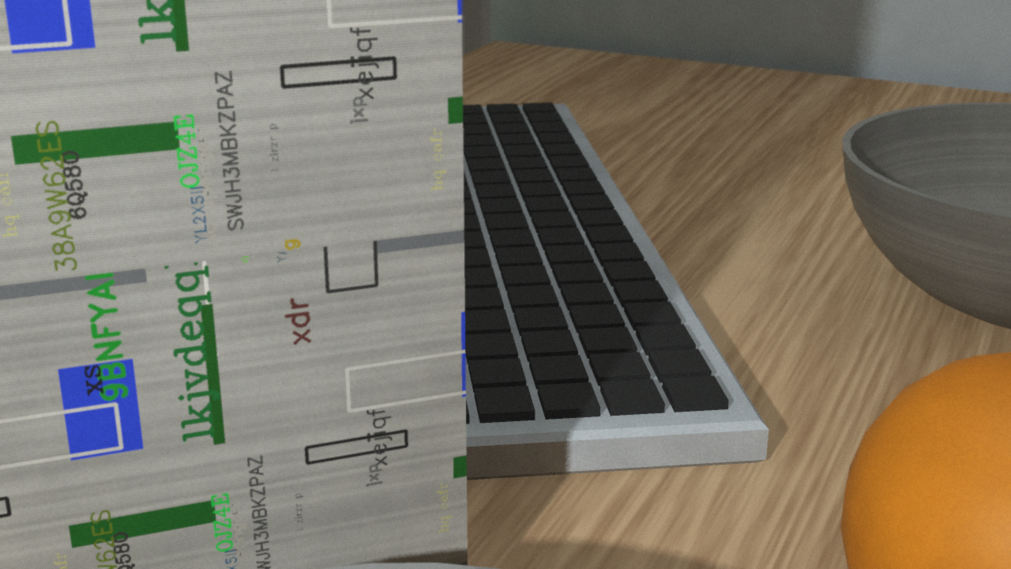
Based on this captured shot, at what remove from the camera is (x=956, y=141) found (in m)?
0.542

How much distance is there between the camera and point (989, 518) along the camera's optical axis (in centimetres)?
25.1

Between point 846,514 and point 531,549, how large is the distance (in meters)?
0.089

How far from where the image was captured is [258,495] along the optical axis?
28.5 centimetres

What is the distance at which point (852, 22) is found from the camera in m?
0.821

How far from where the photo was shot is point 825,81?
80.5cm

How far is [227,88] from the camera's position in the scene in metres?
0.250

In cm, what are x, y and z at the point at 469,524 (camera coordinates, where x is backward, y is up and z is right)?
(-35.2, -6.4, -1.0)

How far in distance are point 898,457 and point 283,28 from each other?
5.95 inches

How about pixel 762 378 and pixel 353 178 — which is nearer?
pixel 353 178

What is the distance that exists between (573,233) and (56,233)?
0.284 m

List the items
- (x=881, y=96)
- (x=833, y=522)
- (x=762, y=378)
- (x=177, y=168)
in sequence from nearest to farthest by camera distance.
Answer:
(x=177, y=168) → (x=833, y=522) → (x=762, y=378) → (x=881, y=96)

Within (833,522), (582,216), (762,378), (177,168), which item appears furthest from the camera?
(582,216)

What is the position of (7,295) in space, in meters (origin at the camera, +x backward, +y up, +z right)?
(-0.250, -0.002, -0.095)

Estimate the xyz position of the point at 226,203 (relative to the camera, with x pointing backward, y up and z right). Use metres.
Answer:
(-0.258, 0.016, -0.055)

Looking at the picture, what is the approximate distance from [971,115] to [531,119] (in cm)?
21.6

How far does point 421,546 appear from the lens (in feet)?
0.998

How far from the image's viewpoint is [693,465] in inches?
14.95

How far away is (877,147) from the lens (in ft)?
1.715

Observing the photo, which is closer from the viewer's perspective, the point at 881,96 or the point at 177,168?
the point at 177,168

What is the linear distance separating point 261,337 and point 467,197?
0.285 meters

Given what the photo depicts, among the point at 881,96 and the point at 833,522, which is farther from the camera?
the point at 881,96

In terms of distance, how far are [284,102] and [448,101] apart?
1.31 inches
